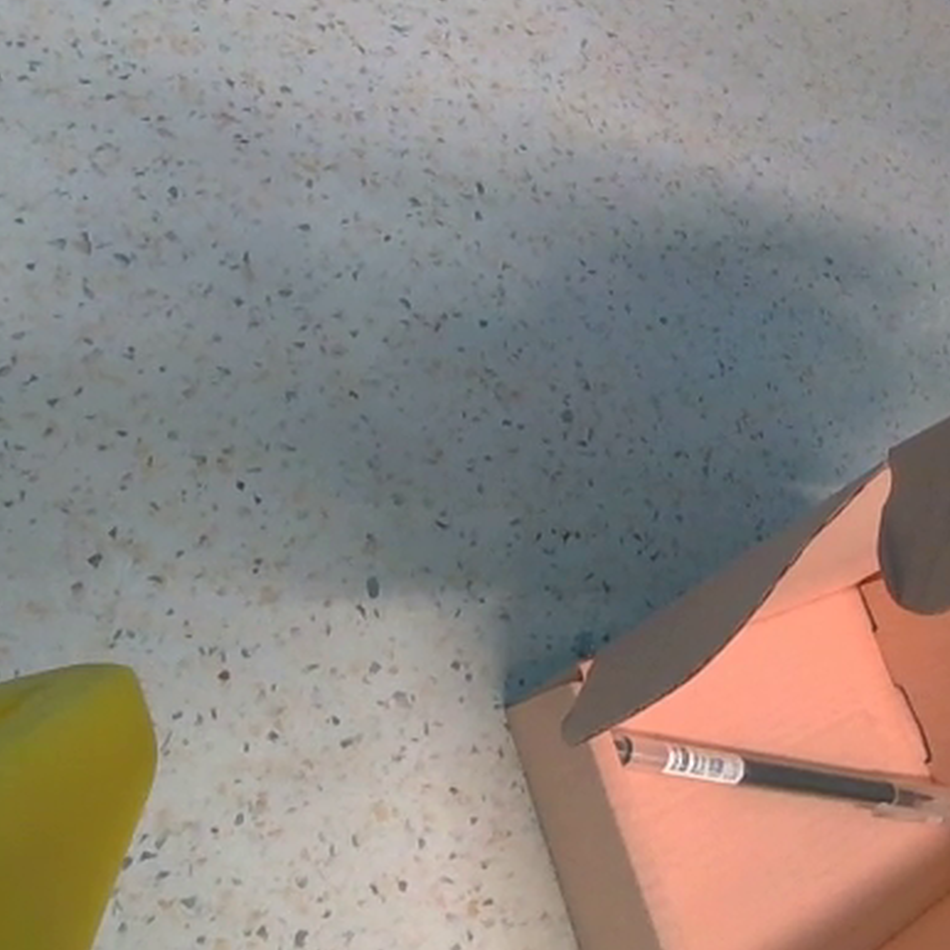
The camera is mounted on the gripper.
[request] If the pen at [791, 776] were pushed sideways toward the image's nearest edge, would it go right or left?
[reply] right
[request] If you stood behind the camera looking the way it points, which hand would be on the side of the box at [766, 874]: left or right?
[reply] right
